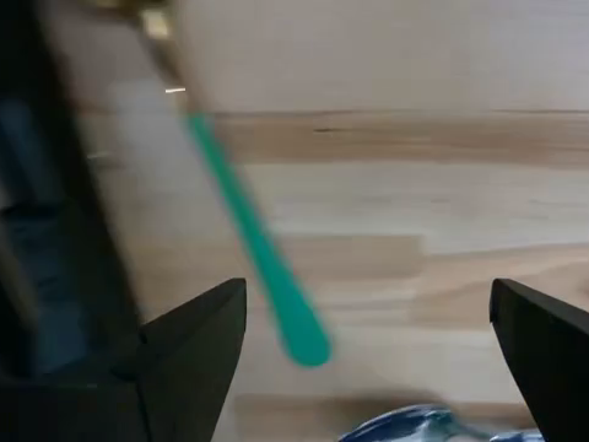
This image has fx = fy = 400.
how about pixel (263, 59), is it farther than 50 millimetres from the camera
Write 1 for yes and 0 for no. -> 1
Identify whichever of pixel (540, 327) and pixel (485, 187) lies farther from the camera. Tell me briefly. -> Pixel (485, 187).
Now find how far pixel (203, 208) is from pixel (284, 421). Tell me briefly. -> approx 123 millimetres
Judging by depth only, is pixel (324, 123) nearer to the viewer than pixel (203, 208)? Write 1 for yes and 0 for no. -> 1
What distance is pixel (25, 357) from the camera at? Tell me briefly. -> Close to 163 millimetres.
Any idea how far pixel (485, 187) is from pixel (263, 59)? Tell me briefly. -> About 81 millimetres apart.
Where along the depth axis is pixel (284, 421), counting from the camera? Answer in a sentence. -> Its depth is about 203 millimetres.
